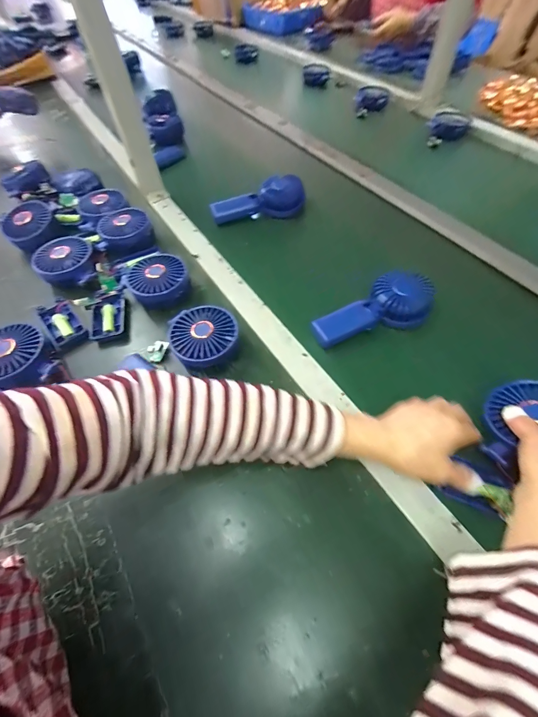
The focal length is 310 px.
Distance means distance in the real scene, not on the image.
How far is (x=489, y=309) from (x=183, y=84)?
100.9 centimetres

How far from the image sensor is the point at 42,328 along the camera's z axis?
1.395 feet

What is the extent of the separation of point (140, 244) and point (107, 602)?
490 mm

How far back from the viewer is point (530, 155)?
0.694 metres

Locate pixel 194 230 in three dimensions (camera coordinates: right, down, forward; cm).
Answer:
(-13.5, -23.3, 55.8)

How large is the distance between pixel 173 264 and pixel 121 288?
0.293 ft

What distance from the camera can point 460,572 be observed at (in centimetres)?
24.7

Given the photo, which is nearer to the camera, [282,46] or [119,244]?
[119,244]

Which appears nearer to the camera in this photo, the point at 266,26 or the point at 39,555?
the point at 39,555

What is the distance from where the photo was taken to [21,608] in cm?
21.2

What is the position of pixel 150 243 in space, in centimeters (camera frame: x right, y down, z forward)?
(-20.4, -19.8, 52.6)

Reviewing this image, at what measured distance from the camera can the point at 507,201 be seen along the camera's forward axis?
981 mm

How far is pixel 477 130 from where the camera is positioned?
76.0cm

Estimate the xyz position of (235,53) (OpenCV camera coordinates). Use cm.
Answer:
(-11.8, -107.7, 108.0)

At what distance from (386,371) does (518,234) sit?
0.810 m

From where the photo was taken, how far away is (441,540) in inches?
11.62

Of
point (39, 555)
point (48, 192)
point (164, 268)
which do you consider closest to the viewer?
point (39, 555)

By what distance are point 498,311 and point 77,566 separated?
0.698 meters

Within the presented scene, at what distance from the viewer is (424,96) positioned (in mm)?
820

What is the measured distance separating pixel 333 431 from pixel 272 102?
153.1 centimetres

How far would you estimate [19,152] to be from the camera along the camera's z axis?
0.767 metres

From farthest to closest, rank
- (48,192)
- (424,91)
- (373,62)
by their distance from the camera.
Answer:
(373,62) → (424,91) → (48,192)

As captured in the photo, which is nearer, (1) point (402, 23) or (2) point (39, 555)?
(2) point (39, 555)
